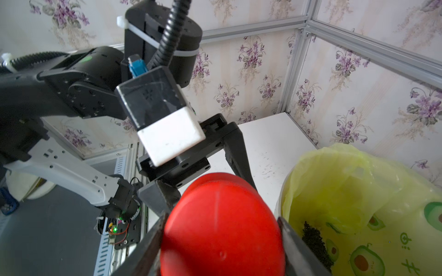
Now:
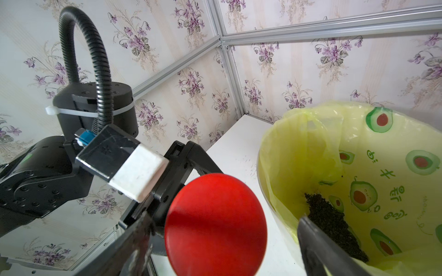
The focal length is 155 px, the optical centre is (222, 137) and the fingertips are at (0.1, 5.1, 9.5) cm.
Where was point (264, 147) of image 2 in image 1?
[300, 167]
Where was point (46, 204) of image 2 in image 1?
[90, 110]
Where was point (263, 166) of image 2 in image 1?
[290, 186]
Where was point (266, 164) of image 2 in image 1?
[294, 185]
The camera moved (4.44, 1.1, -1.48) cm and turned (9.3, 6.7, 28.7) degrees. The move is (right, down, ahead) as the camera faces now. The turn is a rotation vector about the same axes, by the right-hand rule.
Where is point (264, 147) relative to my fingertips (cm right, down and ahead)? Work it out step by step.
Match in image 1: (300, 167)
Lens distortion: small
Without the rotation = (300, 167) rotated by (-9.3, -6.7, -28.7) degrees = (291, 154)
Parallax in x = 291 - 264 = 27 px
Pixels from centre = 291 - 222 = 69 px
Depth = (focal length * move right - pixels from centre * move ahead) / parallax = (155 * 4.44 - 69 * (-1.48)) / 27 = (688.2 - (-102.12)) / 27 = 790.32 / 27 = 29.3 cm
Right of the camera = (x - centre x) * depth / focal length = (264 - 222) * 29.3 / 155 = 7.9 cm
Down from the camera = (y - centre y) * depth / focal length = (147 - 137) * 29.3 / 155 = 1.9 cm
Offset = (right, down, depth) - fingertips = (7.9, 1.9, 29.3) - (0.1, 5.1, 9.5) = (7.8, -3.2, 19.8) cm
Between the fingers? no
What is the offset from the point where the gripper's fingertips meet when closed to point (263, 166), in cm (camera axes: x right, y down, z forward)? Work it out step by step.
Match in image 1: (290, 186)
Lens distortion: small
Without the rotation = (290, 186) rotated by (-9.3, -6.7, -28.7) degrees = (293, 176)
Parallax in x = 293 - 263 = 30 px
Pixels from centre = 293 - 222 = 71 px
Depth = (focal length * move right - pixels from centre * move ahead) / parallax = (155 * 4.44 - 71 * (-1.48)) / 30 = (688.2 - (-105.08)) / 30 = 793.28 / 30 = 26.4 cm
Right of the camera ~ 6.9 cm
Down from the camera ~ 4.7 cm
Offset = (right, down, depth) - fingertips = (6.9, 4.7, 26.4) - (0.1, 5.1, 9.5) = (6.8, -0.4, 16.9) cm
Between the fingers? no
